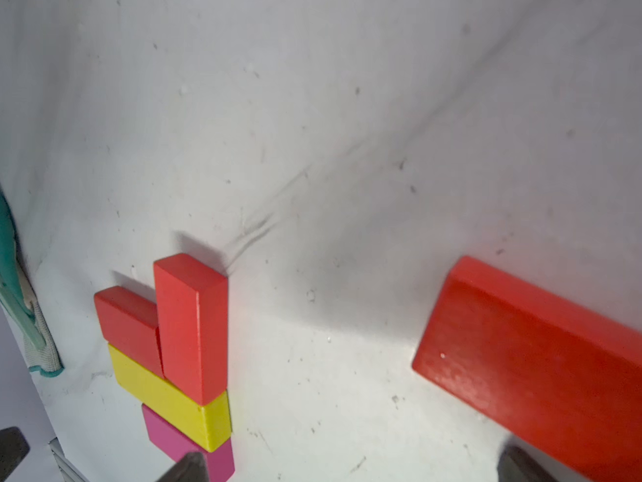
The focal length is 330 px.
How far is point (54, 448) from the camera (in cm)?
48.1
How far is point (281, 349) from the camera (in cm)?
13.5
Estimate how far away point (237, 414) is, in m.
0.170
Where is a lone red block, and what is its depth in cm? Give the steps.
Location: (600, 395)
Edges: (555, 459), (632, 329)
Size in pixels = sqrt((632 - 555)**2 + (459 - 329)**2) = 151 px
Real size ~ 3.1 cm
Depth = focal length * real size / size in pixels = 330 * 3.1 / 151 = 6.8 cm
